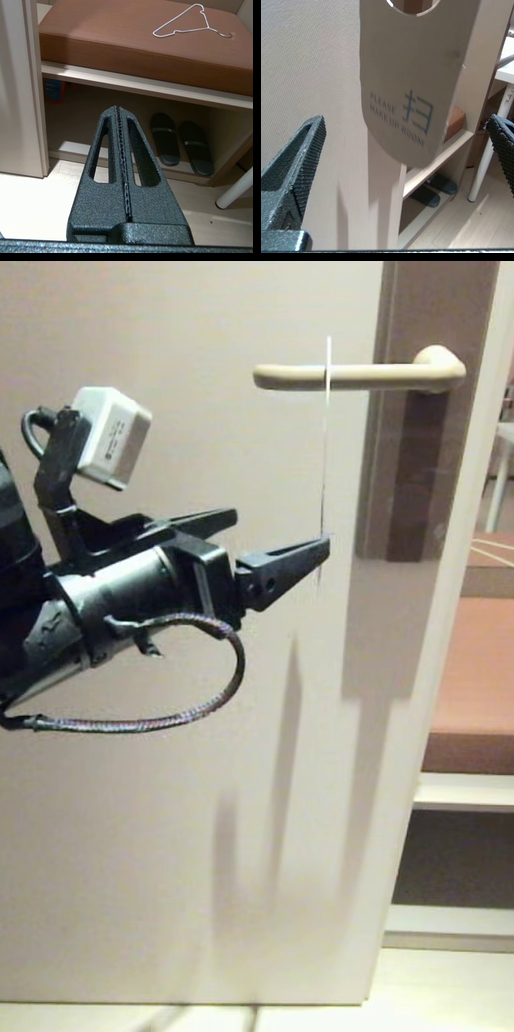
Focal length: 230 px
Query: what depth is the spot at pixel (99, 20) at
Result: 0.680 m
Query: Quick one: depth of the spot at pixel (12, 39)?
Result: 0.447 m
Query: From the camera's point of view, is the spot at pixel (69, 98) more than 0.6 m away?
Result: yes
Query: How far back from the lens is the spot at pixel (7, 79)?
Result: 0.519 m
Query: Depth estimate for the spot at pixel (63, 127), please.
Result: 0.955 m
Query: distance from the spot at pixel (99, 20) to the spot at pixel (57, 225)?
Result: 0.678 m
